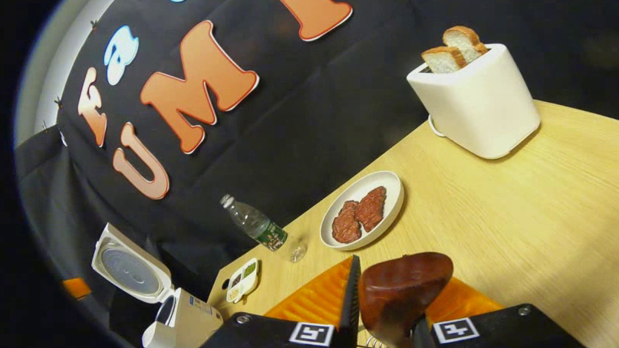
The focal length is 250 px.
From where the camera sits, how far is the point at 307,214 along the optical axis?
2.330 ft

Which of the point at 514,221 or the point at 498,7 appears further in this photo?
the point at 498,7

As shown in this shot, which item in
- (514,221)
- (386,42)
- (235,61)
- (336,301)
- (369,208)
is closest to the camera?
(336,301)

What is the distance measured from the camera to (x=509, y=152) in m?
0.270

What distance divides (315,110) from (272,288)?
1.714ft

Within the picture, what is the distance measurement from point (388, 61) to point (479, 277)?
59.6 centimetres

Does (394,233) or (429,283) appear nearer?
(429,283)

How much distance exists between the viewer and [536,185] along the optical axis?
0.197 meters

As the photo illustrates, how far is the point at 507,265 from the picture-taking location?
16.9cm

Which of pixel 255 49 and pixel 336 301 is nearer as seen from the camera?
pixel 336 301

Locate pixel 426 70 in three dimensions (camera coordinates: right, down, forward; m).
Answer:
(0.194, -0.205, 0.355)

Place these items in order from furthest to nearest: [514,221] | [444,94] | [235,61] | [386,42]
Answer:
[235,61] > [386,42] > [444,94] > [514,221]

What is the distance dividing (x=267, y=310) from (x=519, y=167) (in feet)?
1.819

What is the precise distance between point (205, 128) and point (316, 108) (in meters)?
0.355

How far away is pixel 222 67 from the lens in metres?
0.615

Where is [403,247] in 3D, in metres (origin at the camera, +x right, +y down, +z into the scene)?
(0.128, 0.124, 0.319)

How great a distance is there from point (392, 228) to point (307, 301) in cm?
30.8

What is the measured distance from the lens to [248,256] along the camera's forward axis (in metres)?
0.816

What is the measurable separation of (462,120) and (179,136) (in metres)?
0.786

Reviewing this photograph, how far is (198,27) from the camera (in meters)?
0.562

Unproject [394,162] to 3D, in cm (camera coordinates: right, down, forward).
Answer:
(19.6, -2.8, 54.5)

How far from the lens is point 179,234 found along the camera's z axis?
0.998m

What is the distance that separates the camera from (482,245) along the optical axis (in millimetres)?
214
